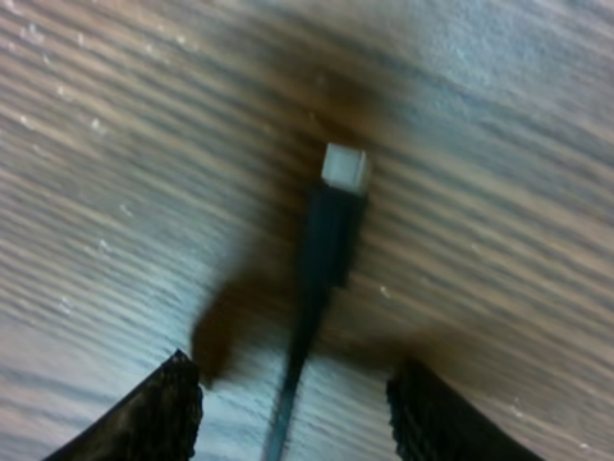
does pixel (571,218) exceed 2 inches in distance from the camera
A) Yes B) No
A)
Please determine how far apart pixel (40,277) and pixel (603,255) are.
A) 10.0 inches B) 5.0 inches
B)
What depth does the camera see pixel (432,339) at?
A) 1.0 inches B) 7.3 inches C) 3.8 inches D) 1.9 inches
C)
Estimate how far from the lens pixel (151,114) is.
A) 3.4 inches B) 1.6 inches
A)
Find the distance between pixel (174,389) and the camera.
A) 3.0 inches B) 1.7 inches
A)
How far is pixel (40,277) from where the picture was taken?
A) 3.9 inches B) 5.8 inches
A)
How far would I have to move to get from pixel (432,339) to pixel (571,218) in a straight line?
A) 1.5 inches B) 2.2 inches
A)
